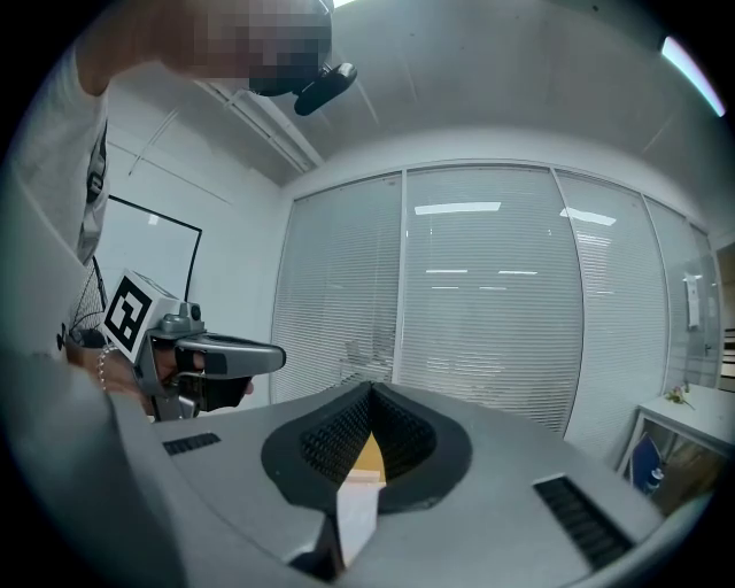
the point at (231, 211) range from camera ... 128 centimetres
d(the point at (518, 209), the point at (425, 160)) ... 75 centimetres
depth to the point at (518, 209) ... 81 centimetres
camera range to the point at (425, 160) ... 108 centimetres
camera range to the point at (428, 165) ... 105 centimetres
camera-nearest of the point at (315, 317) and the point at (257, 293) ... the point at (315, 317)
